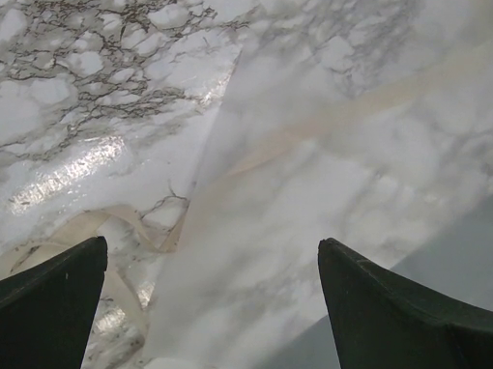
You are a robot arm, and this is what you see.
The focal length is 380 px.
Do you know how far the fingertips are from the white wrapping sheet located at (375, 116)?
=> approx. 363 millimetres
